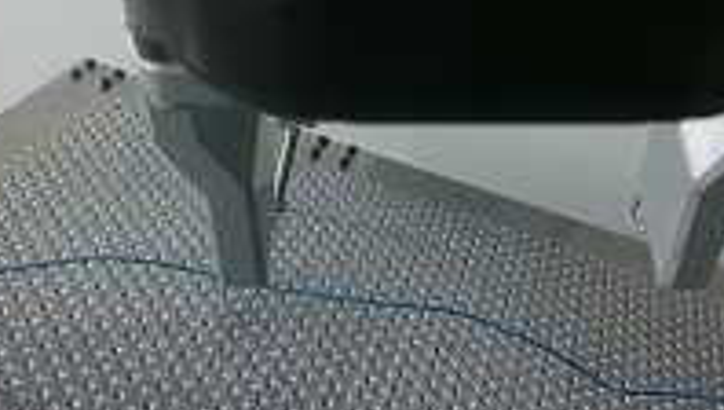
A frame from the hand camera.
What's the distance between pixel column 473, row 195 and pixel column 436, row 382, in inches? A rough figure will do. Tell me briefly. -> 12 in or so.
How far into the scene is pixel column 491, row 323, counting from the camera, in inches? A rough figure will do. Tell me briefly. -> Somewhere near 33 in.
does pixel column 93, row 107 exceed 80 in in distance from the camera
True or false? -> false
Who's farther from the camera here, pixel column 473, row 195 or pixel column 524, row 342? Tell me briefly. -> The farther one is pixel column 473, row 195.
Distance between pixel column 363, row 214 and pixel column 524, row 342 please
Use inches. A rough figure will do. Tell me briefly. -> The distance is about 8 in.
